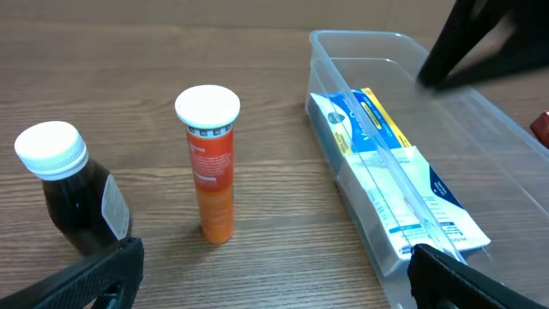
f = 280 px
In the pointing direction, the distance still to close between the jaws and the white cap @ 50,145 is 6 cm.
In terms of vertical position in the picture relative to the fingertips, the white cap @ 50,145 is further up.
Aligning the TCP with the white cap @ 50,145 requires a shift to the left.
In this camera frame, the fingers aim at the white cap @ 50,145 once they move up.
